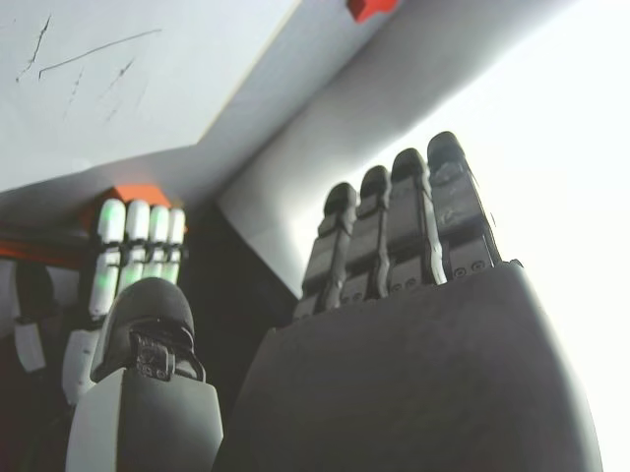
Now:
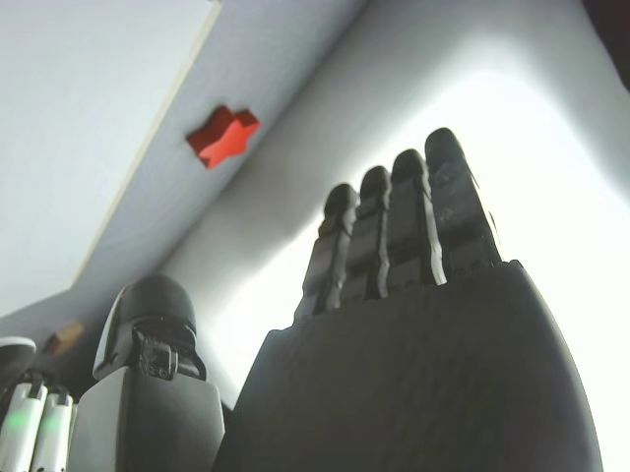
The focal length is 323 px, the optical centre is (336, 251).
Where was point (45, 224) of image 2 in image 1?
[217, 39]
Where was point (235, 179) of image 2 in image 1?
[355, 58]
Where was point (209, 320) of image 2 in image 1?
[297, 215]
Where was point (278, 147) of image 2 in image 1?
[415, 19]
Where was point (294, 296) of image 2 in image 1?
hidden
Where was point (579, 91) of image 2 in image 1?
out of view
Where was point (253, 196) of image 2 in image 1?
[371, 79]
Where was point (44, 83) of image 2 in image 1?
out of view
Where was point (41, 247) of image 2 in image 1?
[202, 72]
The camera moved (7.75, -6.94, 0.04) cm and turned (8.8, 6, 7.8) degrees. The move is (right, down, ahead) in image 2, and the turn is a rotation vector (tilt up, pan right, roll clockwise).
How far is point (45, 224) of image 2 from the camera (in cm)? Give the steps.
Match in image 1: (217, 39)
Lens distortion: small
Without the rotation = (217, 39) rotated by (-8.8, -6, -7.8) degrees = (164, 115)
Disparity in x = 164 - 45 = 119 px
Pixels from centre = 164 - 336 = -172 px
Depth = (focal length · move right - pixels from centre · move ahead) / disparity = (323 · 7.75 - (-172) · 0.04) / 119 = (2503.25 - (-6.88)) / 119 = 2510.13 / 119 = 21.1 cm
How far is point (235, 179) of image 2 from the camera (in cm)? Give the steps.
Match in image 1: (355, 58)
Lens distortion: small
Without the rotation = (355, 58) rotated by (-8.8, -6, -7.8) degrees = (300, 121)
Disparity in x = 300 - 235 = 65 px
Pixels from centre = 300 - 336 = -36 px
Depth = (focal length · move right - pixels from centre · move ahead) / disparity = (323 · 7.75 - (-36) · 0.04) / 65 = (2503.25 - (-1.44)) / 65 = 2504.69 / 65 = 38.5 cm
